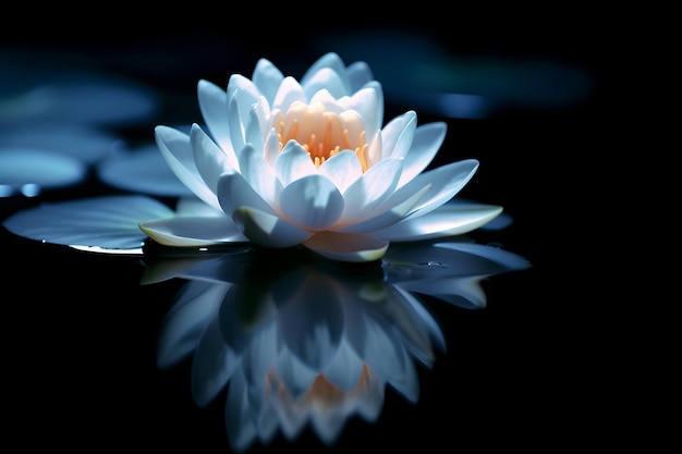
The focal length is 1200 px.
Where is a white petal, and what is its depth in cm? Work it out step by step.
Location: (442, 222)
Endpoints: (378, 235), (501, 209)
Size in the image = √((501 − 378)² + (235 − 209)²) = 126 px
Actual size ≈ 4.4 cm
Distance = focal length × actual size / size in the image = 1200 × 4.4 / 126 = 41.9 cm
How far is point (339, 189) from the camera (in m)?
0.38
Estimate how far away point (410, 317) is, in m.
0.37
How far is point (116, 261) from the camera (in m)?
0.40
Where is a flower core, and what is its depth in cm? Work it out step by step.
Location: (323, 132)
Endpoints: (276, 119), (366, 144)
Size in the image = √((366 − 276)² + (144 − 119)²) = 93 px
Actual size ≈ 3.2 cm
Distance = focal length × actual size / size in the image = 1200 × 3.2 / 93 = 41.3 cm
